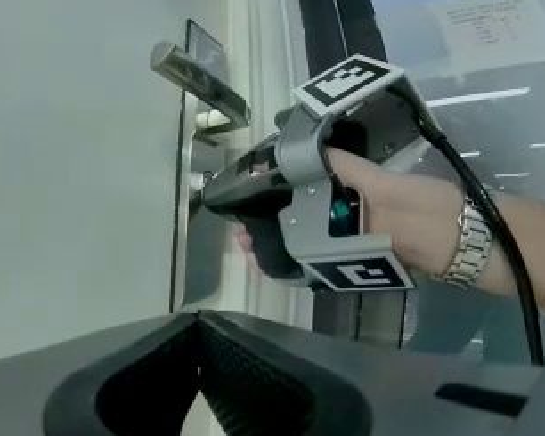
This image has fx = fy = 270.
what is distance of the spot at (111,322) to the camera
In cm, please.
Answer: 18.2 centimetres
What's the distance to the spot at (364,278) from the camera position? In cm, please.
Answer: 15.9 centimetres
Estimate the camera's range to the spot at (16,66). In cm, please.
Answer: 10.3 centimetres
